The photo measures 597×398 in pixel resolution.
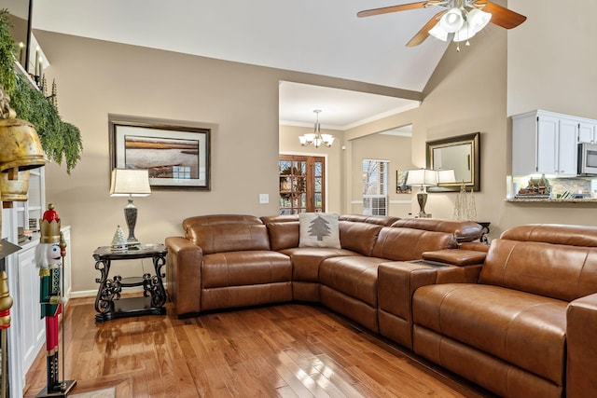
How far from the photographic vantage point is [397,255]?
3.42 meters

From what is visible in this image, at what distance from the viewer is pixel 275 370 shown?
223 cm

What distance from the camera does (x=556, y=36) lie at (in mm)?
4895

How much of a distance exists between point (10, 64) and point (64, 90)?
296cm

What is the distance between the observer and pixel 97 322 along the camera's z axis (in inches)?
121

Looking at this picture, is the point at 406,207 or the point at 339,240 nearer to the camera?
the point at 339,240

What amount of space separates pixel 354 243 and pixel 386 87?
289 cm

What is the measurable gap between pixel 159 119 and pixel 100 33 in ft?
3.44

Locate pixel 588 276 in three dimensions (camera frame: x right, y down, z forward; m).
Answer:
(1.64, 0.44, 2.02)

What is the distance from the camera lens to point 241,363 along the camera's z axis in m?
2.32

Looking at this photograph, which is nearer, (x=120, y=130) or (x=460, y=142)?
(x=120, y=130)

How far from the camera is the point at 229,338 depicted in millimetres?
2742

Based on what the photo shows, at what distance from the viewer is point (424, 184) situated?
477 centimetres

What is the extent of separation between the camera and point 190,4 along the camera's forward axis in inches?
150

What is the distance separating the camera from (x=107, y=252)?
126 inches

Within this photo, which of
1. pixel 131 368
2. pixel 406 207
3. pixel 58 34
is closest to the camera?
pixel 131 368

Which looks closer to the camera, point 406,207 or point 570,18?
point 570,18

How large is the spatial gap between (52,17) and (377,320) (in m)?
4.22

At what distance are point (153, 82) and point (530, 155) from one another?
4.66 meters

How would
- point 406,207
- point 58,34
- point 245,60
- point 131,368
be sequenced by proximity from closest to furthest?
1. point 131,368
2. point 58,34
3. point 245,60
4. point 406,207

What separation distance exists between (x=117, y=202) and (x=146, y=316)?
1412 mm

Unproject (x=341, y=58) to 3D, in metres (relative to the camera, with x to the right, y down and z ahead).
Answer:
(0.60, -1.94, 4.91)

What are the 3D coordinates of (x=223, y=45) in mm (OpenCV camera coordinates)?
(-910, -1864, 4312)
